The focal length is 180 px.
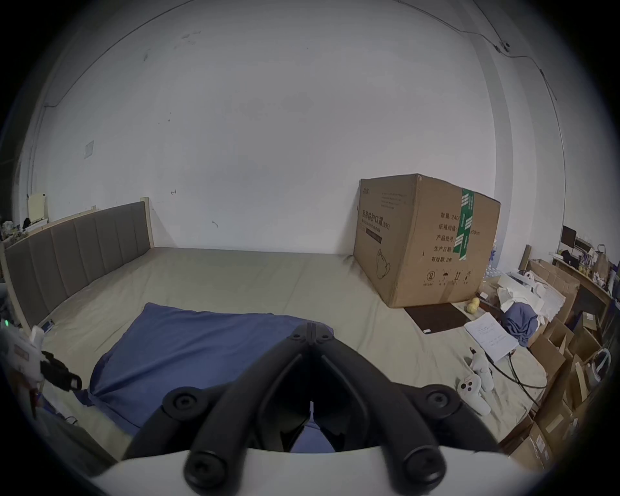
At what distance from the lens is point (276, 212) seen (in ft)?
3.64

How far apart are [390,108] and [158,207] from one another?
176.3 cm

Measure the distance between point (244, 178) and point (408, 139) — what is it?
110.5 cm

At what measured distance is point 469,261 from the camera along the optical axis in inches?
23.16

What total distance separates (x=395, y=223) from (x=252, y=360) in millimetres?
648

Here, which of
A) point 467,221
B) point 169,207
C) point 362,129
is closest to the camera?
point 467,221

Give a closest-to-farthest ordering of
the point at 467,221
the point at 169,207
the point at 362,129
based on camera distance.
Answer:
the point at 467,221, the point at 362,129, the point at 169,207

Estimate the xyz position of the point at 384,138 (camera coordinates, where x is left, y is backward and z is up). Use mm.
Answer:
(-478, -984, 704)

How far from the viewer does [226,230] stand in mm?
1120

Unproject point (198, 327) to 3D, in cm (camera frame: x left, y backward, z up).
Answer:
(33.3, -45.4, -23.7)

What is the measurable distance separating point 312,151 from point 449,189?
78.3cm

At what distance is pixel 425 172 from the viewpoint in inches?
41.75

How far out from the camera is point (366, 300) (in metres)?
0.69

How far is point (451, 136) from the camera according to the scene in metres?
0.95

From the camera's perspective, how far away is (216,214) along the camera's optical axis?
1.08 m

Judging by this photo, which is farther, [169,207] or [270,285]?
[169,207]

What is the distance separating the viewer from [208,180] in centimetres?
101.2

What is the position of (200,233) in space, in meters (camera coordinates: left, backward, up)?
(0.748, -1.112, 0.104)

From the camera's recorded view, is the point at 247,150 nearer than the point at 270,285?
No

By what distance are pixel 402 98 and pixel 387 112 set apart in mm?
194

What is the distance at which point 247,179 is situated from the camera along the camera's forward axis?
1032mm

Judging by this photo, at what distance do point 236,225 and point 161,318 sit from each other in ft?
2.53

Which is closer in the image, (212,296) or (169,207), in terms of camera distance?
(212,296)
